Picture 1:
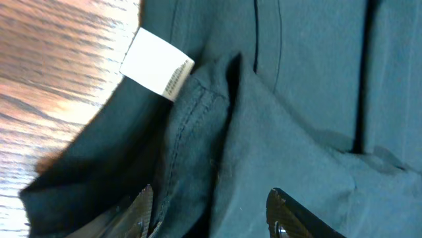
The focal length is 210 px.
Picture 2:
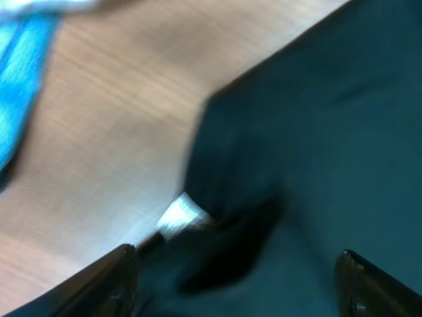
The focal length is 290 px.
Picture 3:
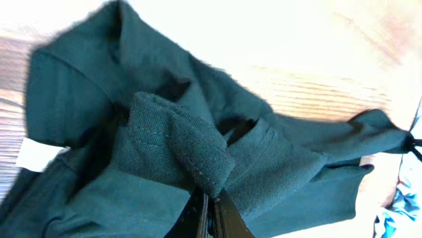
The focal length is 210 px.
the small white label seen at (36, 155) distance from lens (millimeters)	187
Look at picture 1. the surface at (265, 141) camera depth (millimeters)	158
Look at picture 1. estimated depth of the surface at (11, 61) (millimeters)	96
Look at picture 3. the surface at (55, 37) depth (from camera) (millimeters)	181
